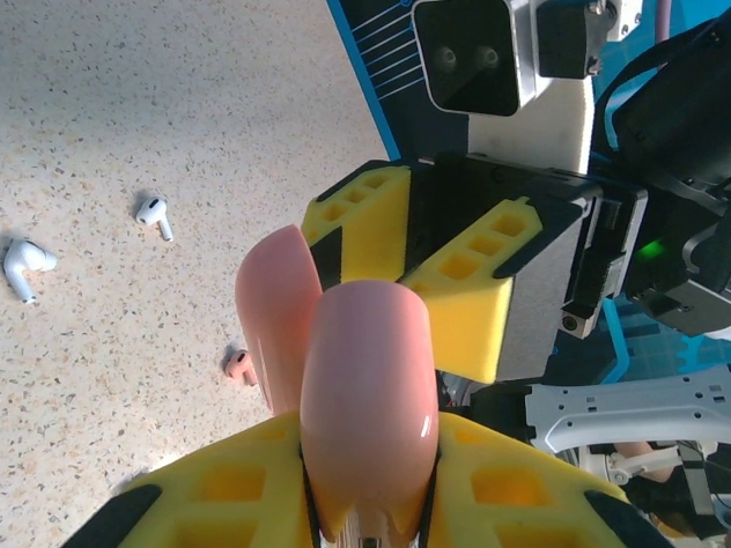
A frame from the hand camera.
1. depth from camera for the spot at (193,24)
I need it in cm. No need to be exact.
Approx. 40 centimetres.
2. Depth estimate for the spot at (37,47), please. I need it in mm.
Approx. 274 millimetres.
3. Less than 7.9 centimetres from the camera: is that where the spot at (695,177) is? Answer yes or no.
No.
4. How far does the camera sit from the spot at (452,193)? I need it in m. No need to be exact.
Approx. 0.19 metres.
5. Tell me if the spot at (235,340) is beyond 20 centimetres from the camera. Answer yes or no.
Yes.
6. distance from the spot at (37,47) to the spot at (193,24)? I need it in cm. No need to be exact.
Approx. 16 centimetres.
